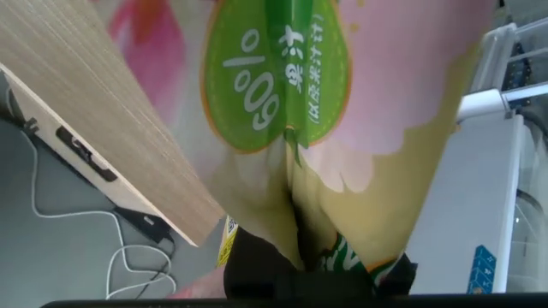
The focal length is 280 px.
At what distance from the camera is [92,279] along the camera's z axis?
2.901 feet

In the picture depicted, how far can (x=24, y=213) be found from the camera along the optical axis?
31.61 inches

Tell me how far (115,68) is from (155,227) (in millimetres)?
764

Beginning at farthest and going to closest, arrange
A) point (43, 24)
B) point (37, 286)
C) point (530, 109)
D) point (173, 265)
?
point (530, 109), point (173, 265), point (37, 286), point (43, 24)

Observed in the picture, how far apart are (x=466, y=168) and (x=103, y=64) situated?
7.748 feet

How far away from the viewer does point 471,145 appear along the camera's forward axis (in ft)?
7.11

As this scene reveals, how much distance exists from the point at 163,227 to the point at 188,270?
0.22m

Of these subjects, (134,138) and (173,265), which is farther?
(173,265)

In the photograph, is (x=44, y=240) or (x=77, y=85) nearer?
(x=77, y=85)

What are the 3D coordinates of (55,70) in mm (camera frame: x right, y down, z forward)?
(-247, -95, 315)

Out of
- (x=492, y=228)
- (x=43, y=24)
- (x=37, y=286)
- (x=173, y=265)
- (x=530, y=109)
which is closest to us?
(x=43, y=24)

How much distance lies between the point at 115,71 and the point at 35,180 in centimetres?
72.1

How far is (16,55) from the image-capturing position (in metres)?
0.30

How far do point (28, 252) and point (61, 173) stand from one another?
0.24 metres

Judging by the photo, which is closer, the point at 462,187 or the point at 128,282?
the point at 128,282

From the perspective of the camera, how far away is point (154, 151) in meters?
0.37

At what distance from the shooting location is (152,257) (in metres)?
1.01

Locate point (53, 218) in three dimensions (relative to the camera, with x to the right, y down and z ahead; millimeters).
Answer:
(-668, 198, 843)

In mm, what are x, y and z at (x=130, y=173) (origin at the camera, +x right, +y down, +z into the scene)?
(-179, 25, 350)

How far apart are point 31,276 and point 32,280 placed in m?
0.01

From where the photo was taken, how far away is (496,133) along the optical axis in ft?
6.97

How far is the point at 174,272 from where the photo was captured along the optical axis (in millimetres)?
1054

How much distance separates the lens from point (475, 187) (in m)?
1.88
